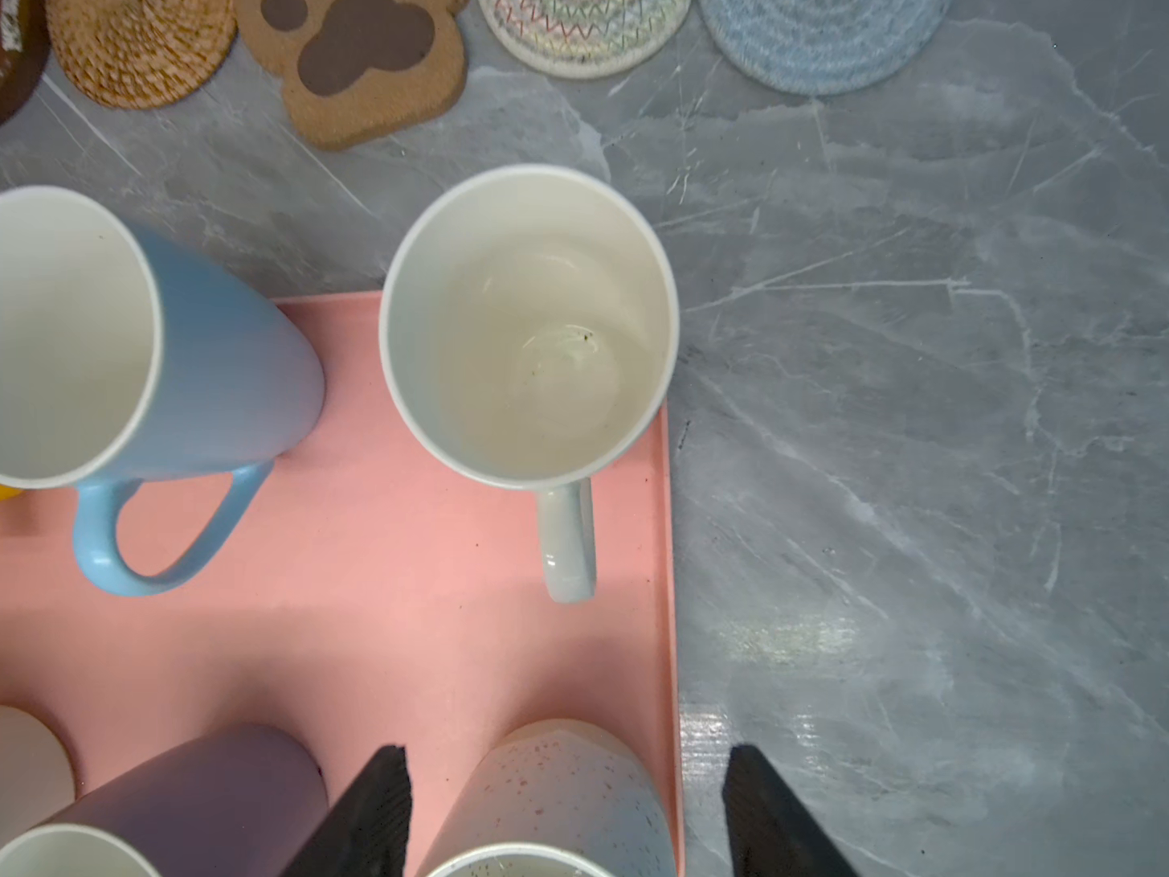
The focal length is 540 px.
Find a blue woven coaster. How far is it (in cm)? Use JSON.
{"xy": [811, 46], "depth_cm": 23.4}
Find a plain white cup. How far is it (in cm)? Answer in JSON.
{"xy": [586, 333], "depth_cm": 24.3}
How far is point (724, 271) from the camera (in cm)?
24.3
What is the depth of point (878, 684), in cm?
23.4
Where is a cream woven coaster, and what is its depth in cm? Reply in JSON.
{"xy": [141, 49], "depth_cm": 26.9}
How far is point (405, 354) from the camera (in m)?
0.154
